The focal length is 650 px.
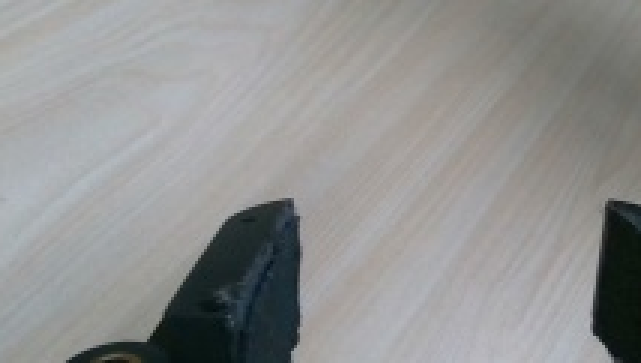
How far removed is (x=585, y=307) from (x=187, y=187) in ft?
0.59

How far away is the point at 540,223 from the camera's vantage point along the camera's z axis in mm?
294

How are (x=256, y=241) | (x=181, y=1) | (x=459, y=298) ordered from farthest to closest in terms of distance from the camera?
(x=181, y=1), (x=459, y=298), (x=256, y=241)

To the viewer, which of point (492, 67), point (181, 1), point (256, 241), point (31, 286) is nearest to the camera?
point (256, 241)

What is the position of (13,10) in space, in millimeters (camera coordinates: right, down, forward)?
(-115, -64, 260)

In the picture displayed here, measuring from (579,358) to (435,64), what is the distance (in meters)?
0.15

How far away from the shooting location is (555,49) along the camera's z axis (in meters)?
0.36

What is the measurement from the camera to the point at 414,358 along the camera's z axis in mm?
243

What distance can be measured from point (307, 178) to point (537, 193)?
115 mm

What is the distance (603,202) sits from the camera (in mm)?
314

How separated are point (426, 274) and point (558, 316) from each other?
0.211 feet

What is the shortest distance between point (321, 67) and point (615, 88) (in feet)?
0.59

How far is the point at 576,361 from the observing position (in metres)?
0.26

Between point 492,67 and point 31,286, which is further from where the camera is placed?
point 492,67

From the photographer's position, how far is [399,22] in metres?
0.33

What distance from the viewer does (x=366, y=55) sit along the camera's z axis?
12.12 inches

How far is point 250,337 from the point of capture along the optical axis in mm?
75

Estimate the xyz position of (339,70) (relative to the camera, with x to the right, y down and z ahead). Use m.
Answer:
(0.010, -0.050, 0.298)

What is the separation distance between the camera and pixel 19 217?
0.22m

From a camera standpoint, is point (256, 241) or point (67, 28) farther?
point (67, 28)

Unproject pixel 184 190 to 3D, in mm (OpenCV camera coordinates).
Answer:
(-49, 4, 247)

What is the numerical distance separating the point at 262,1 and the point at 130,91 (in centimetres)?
7.9

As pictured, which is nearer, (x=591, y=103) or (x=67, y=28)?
(x=67, y=28)
